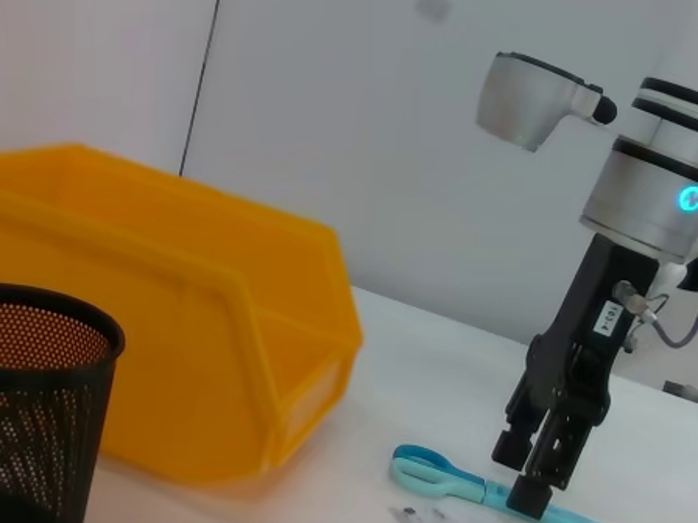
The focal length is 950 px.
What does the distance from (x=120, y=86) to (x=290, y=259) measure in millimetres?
282

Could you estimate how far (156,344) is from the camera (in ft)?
1.49

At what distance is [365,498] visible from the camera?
521 millimetres

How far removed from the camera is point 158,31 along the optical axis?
0.79 metres

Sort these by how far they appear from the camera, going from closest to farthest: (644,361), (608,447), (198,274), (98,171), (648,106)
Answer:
1. (198,274)
2. (648,106)
3. (98,171)
4. (608,447)
5. (644,361)

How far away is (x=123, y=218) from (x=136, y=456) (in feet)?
0.55

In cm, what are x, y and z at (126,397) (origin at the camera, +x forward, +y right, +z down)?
(47.0, -11.0, 6.8)

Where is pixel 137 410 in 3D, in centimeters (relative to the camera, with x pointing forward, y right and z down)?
(47.0, -10.5, 7.4)

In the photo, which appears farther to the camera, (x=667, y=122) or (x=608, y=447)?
(x=608, y=447)

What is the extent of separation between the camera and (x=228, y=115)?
2.975ft

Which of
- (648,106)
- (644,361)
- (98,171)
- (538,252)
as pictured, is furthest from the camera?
(644,361)

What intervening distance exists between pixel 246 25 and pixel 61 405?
60.3cm

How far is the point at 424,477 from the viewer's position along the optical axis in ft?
1.81

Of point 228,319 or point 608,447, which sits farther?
point 608,447

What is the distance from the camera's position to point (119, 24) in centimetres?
71.9

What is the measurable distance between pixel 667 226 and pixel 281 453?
22.8cm

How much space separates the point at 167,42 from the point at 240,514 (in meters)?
0.47

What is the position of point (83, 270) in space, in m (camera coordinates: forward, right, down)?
(0.455, -0.128, 0.004)

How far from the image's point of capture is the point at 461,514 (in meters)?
0.53

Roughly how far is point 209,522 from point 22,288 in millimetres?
148

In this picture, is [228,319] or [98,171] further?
[98,171]

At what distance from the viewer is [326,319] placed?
0.56 m

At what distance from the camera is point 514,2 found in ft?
2.67
